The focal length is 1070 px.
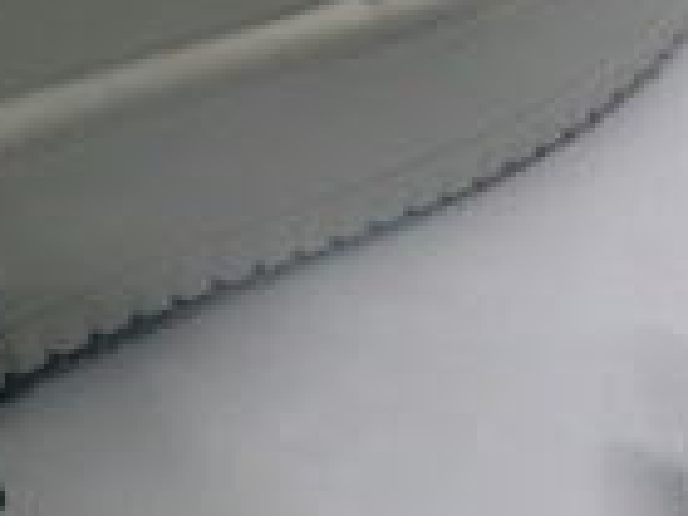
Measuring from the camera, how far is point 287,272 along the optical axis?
129 millimetres

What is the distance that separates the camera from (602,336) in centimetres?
12.5

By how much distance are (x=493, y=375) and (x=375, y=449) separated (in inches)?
0.66

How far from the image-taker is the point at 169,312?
12.4 centimetres

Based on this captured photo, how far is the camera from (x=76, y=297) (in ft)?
0.36

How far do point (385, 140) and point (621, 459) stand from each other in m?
0.04

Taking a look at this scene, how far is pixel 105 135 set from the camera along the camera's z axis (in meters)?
0.10

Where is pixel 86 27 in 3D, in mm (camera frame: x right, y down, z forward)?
(-23, -20, 92)

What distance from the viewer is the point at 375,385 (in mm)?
118

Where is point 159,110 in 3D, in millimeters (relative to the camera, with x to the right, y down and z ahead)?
(-18, -14, 102)

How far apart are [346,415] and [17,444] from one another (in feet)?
0.12

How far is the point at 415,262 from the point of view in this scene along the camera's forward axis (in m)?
0.13

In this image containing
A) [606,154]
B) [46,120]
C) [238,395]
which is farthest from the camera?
[606,154]

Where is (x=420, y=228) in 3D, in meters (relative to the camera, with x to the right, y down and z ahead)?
(0.009, -0.004, 0.136)

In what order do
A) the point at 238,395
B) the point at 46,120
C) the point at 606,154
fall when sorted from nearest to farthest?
the point at 46,120, the point at 238,395, the point at 606,154

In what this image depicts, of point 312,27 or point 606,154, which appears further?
point 606,154

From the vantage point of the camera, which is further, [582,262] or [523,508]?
[582,262]

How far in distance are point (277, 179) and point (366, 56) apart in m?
0.02

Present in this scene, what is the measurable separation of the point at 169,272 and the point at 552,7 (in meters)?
0.06

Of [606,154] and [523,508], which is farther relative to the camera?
[606,154]

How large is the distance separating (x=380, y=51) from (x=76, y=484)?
56mm

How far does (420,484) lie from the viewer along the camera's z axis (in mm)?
109

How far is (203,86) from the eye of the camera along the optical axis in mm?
103
